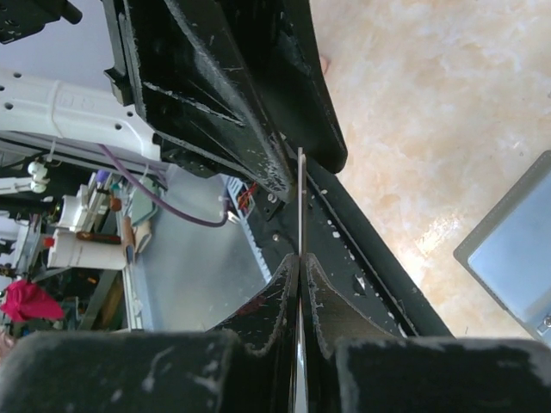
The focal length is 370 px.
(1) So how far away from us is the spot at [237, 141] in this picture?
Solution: about 16.1 centimeters
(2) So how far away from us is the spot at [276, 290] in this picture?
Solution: about 10.2 centimeters
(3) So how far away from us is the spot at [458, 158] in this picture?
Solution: about 30.2 centimeters
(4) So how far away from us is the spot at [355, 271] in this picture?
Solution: about 36.9 centimeters
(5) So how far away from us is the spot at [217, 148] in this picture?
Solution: about 17.2 centimeters
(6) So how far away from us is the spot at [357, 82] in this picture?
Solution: about 41.9 centimeters
